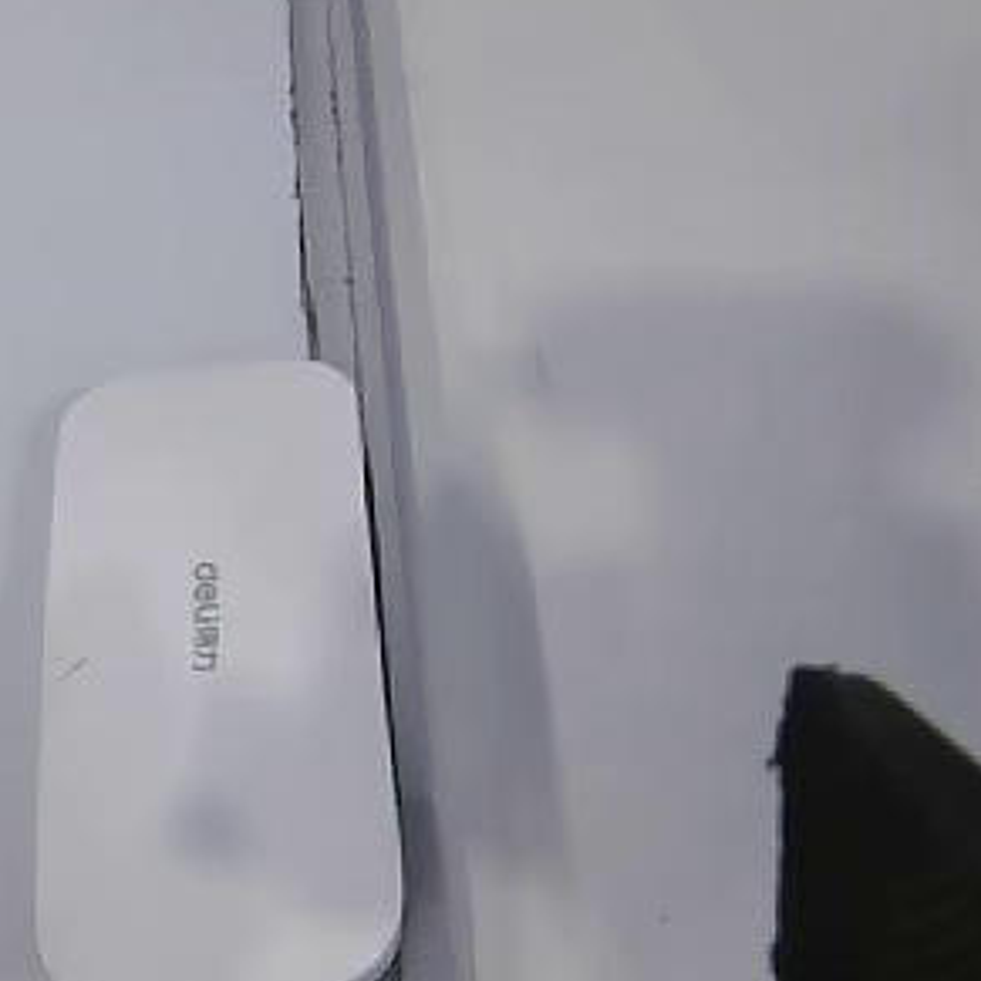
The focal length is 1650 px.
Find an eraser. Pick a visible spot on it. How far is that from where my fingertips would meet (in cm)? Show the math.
Where the fingertips would meet: pixel (366, 781), depth ≈ 12.1 cm
Eraser: pixel (224, 686), depth ≈ 29.1 cm
Forward = object depth - fingertip depth = 29.1 - 12.1 = 17.0 cm
Right of the fingertips ≈ -2.7 cm
Down from the fingertips ≈ 1.9 cm
Total distance = sqrt(forward^2 + right^2 + down^2) = sqrt(17.0^2 + (-2.7)^2 + 1.9^2) = 17.3 cm
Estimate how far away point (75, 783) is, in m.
0.282
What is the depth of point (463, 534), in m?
0.355
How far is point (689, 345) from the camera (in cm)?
38.4
